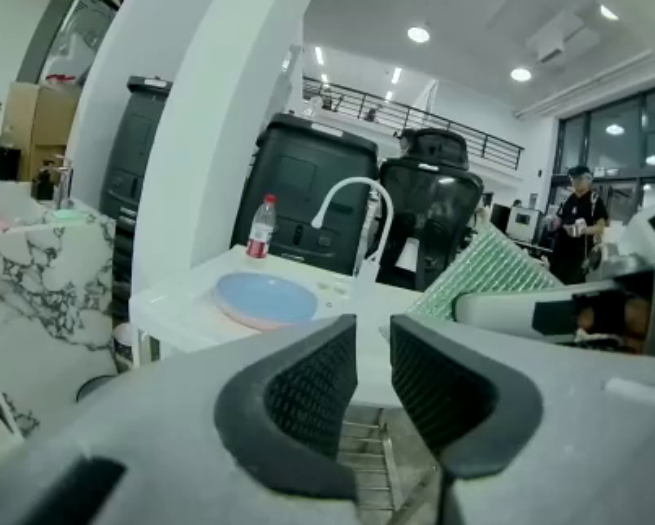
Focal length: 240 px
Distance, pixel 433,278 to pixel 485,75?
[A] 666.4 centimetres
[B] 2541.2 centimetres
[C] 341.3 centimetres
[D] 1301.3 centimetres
[A] 666.4 centimetres
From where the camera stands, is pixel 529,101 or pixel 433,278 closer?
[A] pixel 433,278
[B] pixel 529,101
[A] pixel 433,278
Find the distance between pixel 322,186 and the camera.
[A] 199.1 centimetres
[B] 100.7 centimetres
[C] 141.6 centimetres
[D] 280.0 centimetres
[B] 100.7 centimetres
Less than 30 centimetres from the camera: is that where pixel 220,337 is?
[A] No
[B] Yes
[A] No
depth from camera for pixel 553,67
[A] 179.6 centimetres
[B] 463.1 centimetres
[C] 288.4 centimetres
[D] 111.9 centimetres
[C] 288.4 centimetres
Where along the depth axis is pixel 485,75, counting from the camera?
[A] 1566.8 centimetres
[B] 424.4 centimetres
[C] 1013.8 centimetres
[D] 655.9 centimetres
[B] 424.4 centimetres
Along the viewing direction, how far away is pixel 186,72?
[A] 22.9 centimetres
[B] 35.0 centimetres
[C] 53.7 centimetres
[C] 53.7 centimetres
